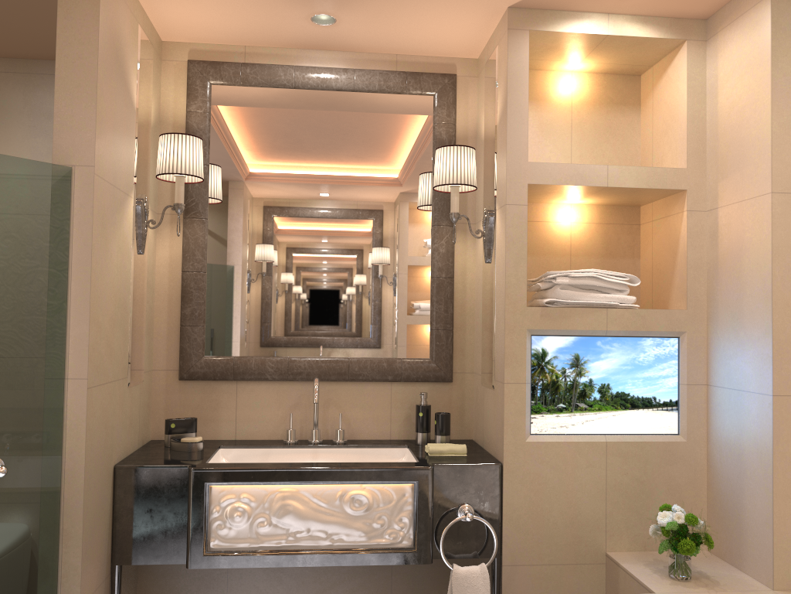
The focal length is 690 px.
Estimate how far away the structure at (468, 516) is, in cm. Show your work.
Endpoints: (467, 504), (452, 570)
True span: about 23.5 cm
Apparent span = sqrt((467 - 452)^2 + (570 - 504)^2) = 68 px
Depth = focal length * true span / apparent span = 690 * 23.5 / 68 = 238.5 cm
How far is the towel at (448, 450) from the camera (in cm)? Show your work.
Endpoints: (424, 449), (467, 449)
True span: about 16.0 cm
Apparent span = 467 - 424 = 43 px
Depth = focal length * true span / apparent span = 690 * 16.0 / 43 = 256.7 cm
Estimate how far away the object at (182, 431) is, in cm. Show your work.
Endpoints: (164, 431), (196, 431)
True span: about 12.6 cm
Apparent span = 196 - 164 = 32 px
Depth = focal length * true span / apparent span = 690 * 12.6 / 32 = 271.7 cm
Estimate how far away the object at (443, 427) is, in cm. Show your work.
Endpoints: (442, 412), (442, 443)
True span: about 12.4 cm
Apparent span = 443 - 412 = 31 px
Depth = focal length * true span / apparent span = 690 * 12.4 / 31 = 276.0 cm
